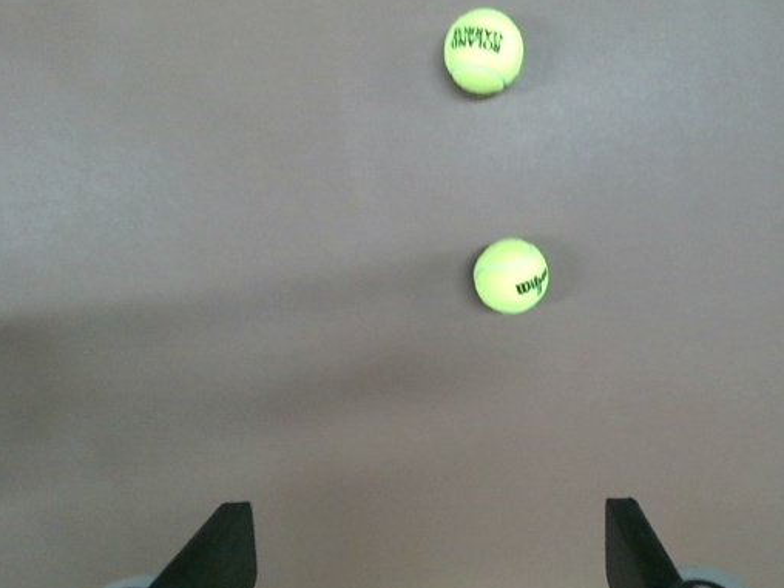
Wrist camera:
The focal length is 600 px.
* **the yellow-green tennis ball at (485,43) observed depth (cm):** 48.3
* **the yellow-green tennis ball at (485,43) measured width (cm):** 6.4
